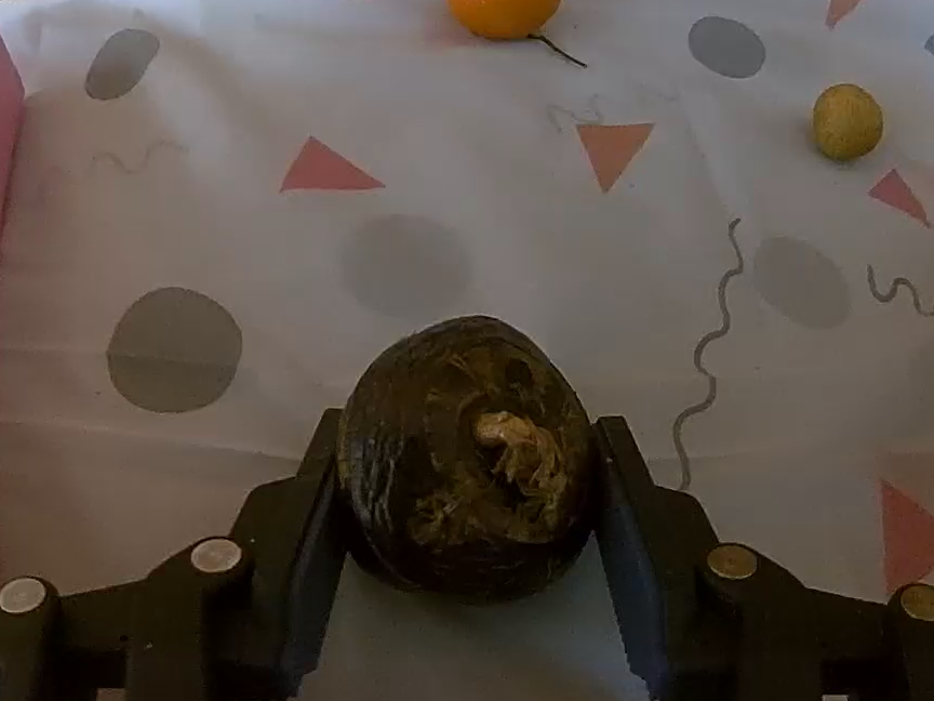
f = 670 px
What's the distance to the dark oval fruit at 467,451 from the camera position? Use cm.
9.1 cm
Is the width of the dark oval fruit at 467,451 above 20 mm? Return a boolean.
true
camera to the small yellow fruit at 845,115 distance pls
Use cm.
18.7 cm
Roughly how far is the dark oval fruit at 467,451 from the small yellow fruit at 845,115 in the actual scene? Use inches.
6.7 in
